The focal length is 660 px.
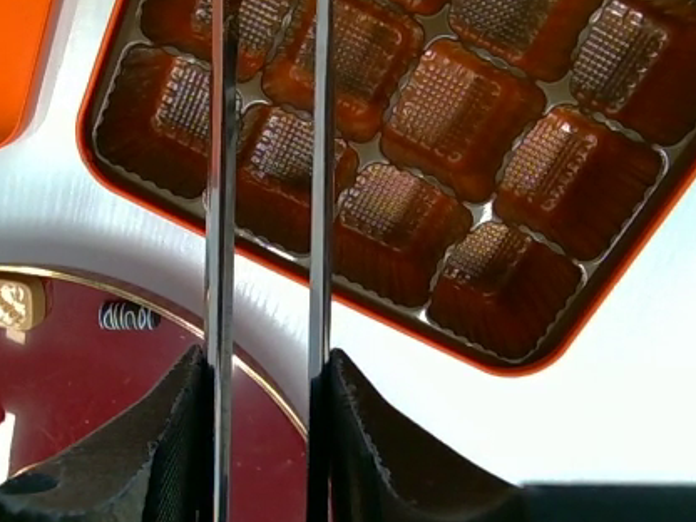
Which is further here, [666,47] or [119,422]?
[666,47]

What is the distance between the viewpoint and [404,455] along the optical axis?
8.6 centimetres

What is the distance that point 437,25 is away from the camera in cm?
24.3

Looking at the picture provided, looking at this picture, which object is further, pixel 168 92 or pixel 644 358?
pixel 644 358

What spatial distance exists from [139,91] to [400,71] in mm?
97

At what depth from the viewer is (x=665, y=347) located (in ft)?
0.96

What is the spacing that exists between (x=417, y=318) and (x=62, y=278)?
5.69 inches

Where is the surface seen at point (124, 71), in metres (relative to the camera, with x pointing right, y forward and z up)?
(-0.073, 0.210, 0.062)

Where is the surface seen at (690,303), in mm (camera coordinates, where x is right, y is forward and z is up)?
(142, 287, -18)

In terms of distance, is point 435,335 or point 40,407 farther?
point 40,407

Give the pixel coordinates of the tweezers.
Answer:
[218, 134]

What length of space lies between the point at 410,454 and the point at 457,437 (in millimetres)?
236

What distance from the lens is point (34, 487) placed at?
2.63 inches

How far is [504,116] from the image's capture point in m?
0.24

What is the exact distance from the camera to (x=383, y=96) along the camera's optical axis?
253mm

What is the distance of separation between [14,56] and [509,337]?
22.2cm

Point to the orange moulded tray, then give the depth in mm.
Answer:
(529, 358), 236 mm

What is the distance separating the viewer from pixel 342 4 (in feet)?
0.80

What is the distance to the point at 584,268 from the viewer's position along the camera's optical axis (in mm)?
228
